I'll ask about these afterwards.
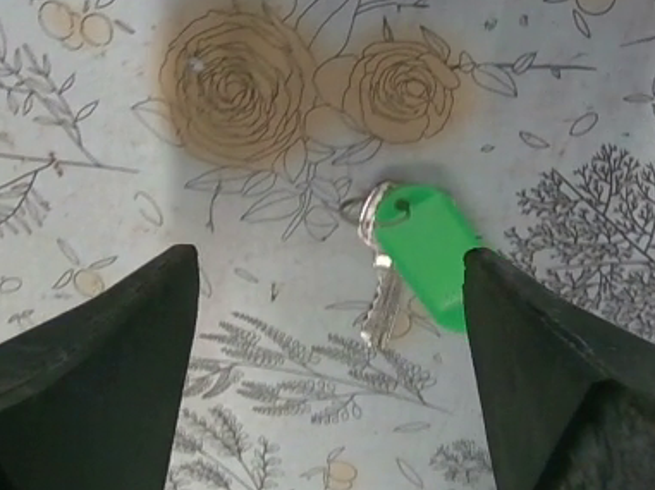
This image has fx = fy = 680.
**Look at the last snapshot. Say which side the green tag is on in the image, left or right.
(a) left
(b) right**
b

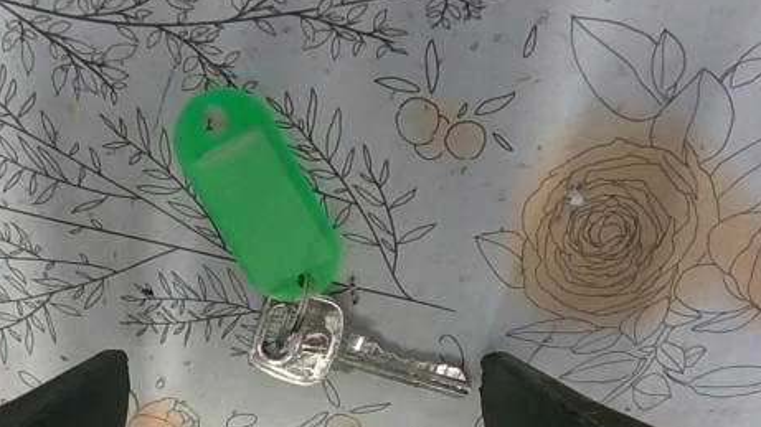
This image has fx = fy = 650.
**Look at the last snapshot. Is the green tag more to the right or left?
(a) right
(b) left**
b

